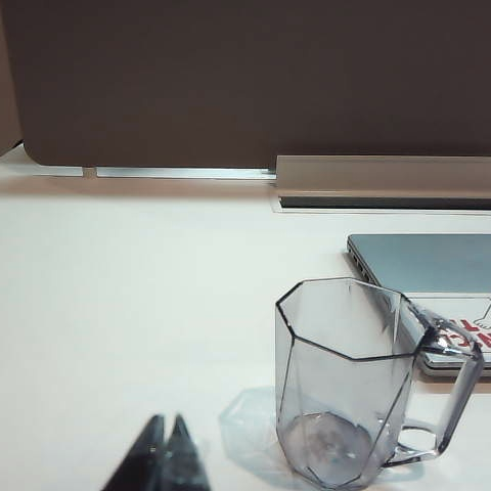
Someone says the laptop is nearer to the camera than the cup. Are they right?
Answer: no
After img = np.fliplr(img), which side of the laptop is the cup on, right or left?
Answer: right
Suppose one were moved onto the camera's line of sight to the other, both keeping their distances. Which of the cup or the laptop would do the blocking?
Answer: the cup
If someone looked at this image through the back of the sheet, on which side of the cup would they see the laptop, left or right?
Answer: left
